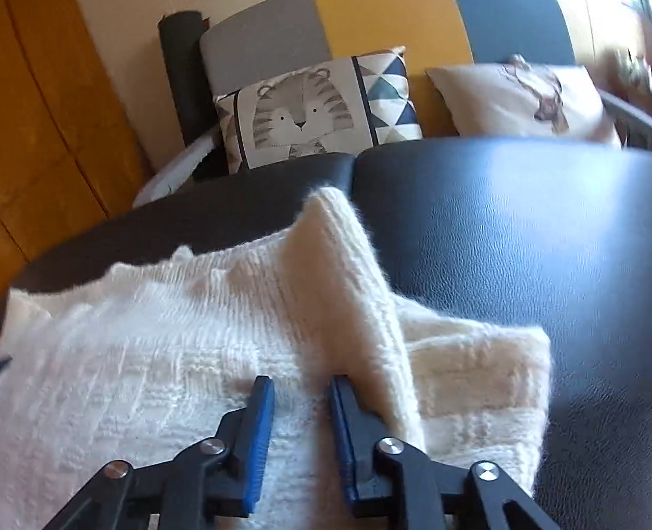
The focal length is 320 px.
> How much extra depth does the point at 183,238 have over the point at 210,391?
186 millimeters.
> Estimate depth: the point at 85,75.
830 millimeters.
> Camera distance of the point at 232,306?
166 millimeters.
> I need to know if the point at 456,257 is closer than 78 millimeters to the camera. Yes or no?
No.
> How far away from the viewer does the point at 371,97 sit?
663 millimeters.
> How far is the point at 393,31 from where the picture was taken?
662 millimeters.
